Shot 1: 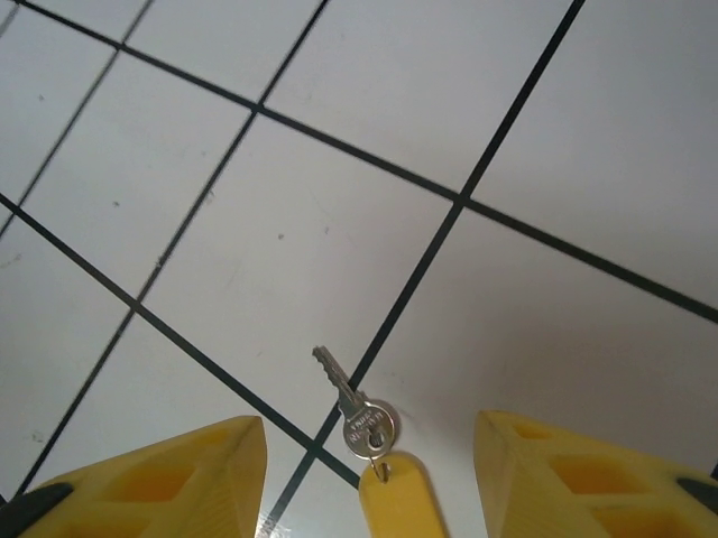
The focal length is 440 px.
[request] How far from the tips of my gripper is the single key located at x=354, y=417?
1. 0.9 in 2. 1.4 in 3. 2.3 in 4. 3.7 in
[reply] 3
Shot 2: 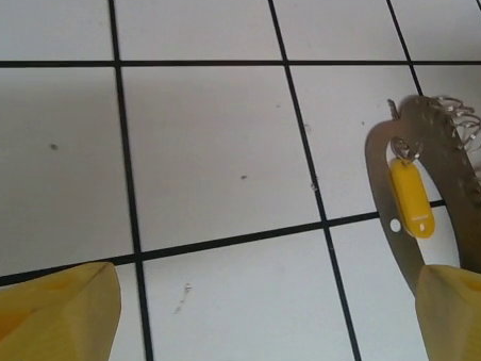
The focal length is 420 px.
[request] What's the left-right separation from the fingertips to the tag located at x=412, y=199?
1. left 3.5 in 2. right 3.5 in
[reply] 2
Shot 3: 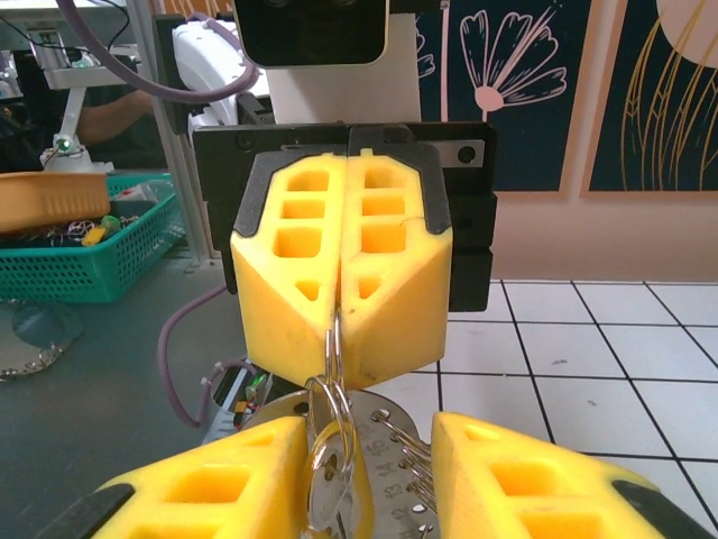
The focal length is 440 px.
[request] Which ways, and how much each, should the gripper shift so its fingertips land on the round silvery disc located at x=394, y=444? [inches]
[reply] Right 0.2 in, down 0.2 in and forward 0.1 in
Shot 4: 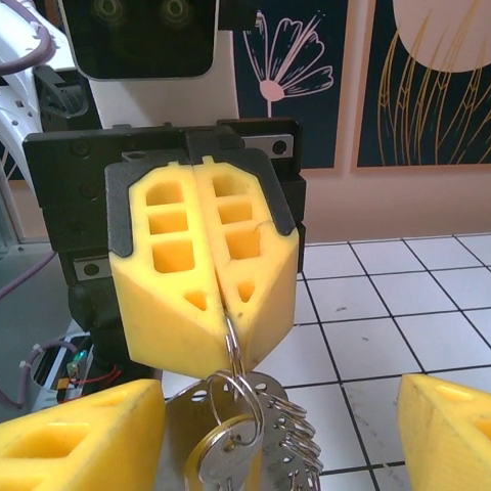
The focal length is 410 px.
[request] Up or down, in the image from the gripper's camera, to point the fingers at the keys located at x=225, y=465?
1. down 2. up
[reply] 1
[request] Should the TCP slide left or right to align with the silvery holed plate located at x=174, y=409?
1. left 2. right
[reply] 1
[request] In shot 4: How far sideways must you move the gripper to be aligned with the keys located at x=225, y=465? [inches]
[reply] Left 0.5 in
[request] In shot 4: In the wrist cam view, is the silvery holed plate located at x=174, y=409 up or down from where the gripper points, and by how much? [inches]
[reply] Down 0.2 in
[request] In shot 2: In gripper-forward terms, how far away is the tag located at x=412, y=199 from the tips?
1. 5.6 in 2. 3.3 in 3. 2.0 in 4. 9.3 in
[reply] 1
